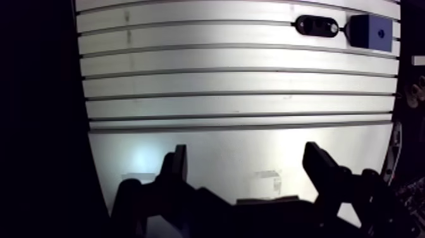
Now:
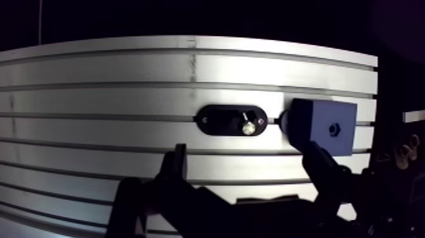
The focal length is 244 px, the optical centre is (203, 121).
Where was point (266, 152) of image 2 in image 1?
[337, 50]
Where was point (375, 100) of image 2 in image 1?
[399, 24]
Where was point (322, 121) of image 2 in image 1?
[374, 28]
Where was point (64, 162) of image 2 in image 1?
[187, 62]
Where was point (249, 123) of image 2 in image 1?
[333, 25]
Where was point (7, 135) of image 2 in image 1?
[118, 47]
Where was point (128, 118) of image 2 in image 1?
[246, 22]
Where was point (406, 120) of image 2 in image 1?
[415, 63]
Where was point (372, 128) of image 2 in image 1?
[399, 42]
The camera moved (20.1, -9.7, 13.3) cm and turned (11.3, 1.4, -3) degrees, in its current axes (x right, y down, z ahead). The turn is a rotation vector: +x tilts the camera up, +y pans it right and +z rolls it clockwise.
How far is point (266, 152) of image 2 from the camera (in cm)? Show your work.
Same point in image 1: (337, 50)
Lens distortion: too large to triangulate
Depth by eye ≈ 37.4 cm
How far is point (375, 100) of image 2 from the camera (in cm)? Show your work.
Same point in image 1: (399, 24)
Lens distortion: too large to triangulate
Depth by eye ≈ 35.8 cm
